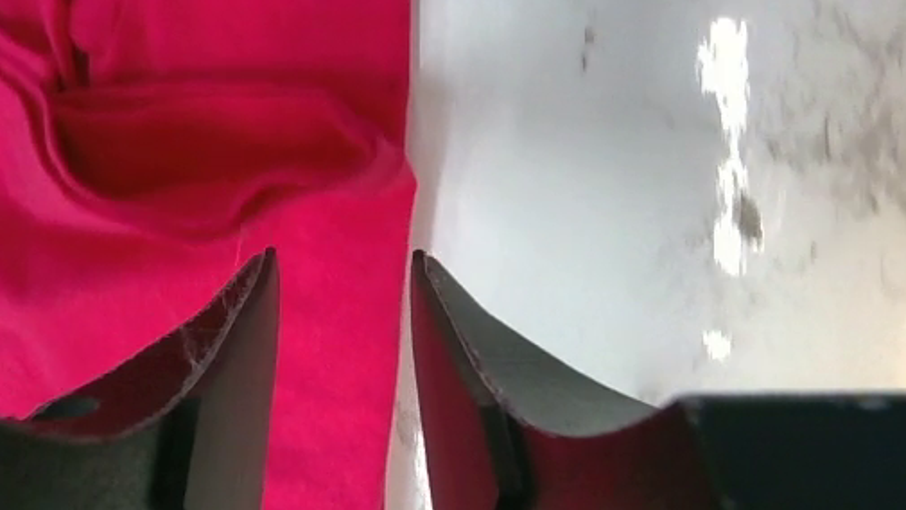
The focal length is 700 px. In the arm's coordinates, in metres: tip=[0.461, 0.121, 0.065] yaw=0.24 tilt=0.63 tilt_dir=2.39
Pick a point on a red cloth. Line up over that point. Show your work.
Red cloth: at (101, 56)
Going straight down, the gripper lands at: (405, 198)
Offset right in the image ≈ -0.089 m
Offset up in the image ≈ 0.034 m
Image right, in the arm's axes = (cos(yaw), sin(yaw)) = (cos(0.24), sin(0.24)) = (0.971, 0.238)
Image up, in the arm's axes = (-sin(yaw), cos(yaw)) = (-0.238, 0.971)
Move = offset right × image right + offset up × image up = -0.089 × (0.971, 0.238) + 0.034 × (-0.238, 0.971) = (-0.095, 0.012) m
Goal = tip + move = (0.461, 0.121) + (-0.095, 0.012) = (0.366, 0.133) m
Length of the move = √((-0.095)² + 0.012²) = 0.096 m
Lined up before moving (within 0.02 m)? 0.096 ≥ 0.02, so no
